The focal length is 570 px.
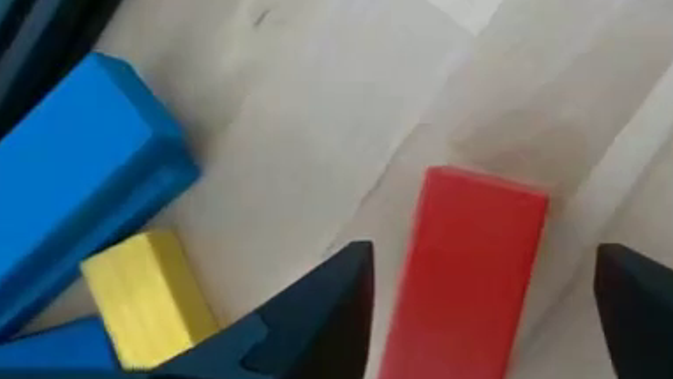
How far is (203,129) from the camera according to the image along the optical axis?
182 mm

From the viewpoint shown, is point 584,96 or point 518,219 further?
point 584,96

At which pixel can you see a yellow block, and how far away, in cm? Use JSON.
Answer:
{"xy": [152, 291], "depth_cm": 17.3}

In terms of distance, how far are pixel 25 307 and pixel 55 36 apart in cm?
8.2

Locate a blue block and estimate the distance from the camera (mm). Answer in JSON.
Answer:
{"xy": [27, 221], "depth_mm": 165}

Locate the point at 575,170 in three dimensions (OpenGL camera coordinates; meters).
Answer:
(0.066, 0.005, -0.150)

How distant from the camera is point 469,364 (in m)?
0.131

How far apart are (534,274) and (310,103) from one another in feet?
0.268

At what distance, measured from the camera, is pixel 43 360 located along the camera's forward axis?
18.6 cm

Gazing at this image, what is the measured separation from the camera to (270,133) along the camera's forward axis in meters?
0.176

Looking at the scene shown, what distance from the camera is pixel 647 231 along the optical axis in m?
0.145

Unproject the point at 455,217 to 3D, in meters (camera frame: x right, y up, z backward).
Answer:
(0.028, -0.006, -0.130)

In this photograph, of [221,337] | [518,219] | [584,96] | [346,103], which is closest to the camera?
[221,337]

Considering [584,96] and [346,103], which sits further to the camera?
[346,103]

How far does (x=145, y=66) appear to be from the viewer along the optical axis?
187 millimetres

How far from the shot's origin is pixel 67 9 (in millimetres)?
177

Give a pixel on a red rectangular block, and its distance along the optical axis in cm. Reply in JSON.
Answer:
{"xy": [457, 300], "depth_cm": 13.1}

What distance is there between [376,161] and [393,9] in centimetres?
4.4

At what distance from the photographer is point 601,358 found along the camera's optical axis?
0.150m

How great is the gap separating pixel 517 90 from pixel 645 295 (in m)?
0.086
